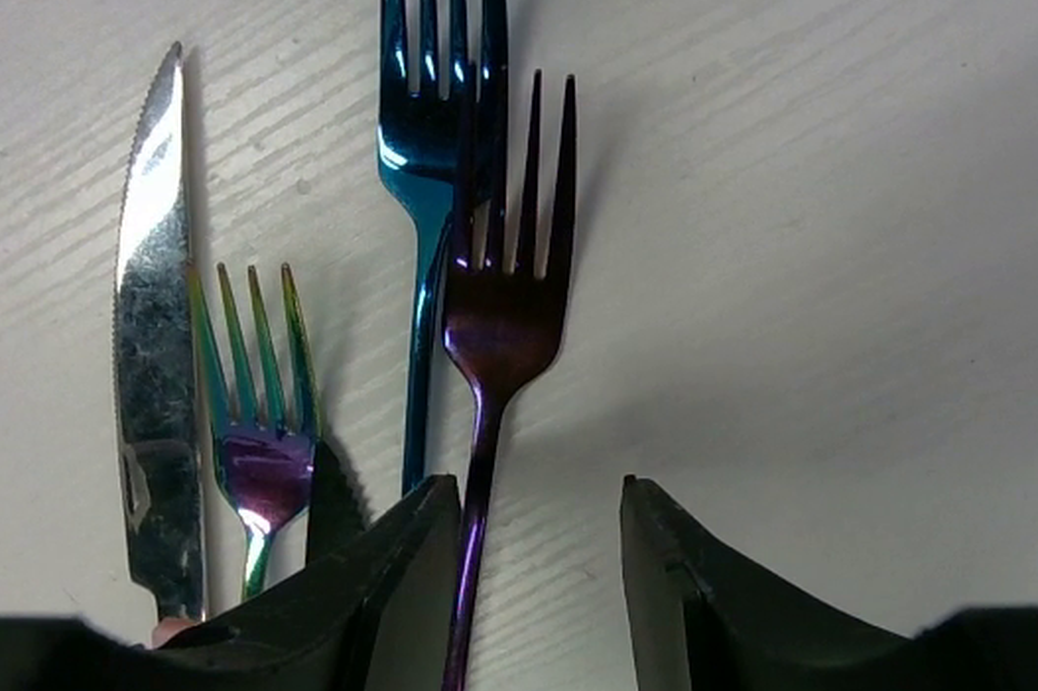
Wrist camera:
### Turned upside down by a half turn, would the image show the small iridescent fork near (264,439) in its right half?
Yes.

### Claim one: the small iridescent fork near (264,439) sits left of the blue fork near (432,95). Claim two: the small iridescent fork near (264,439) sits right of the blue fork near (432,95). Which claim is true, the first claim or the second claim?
The first claim.

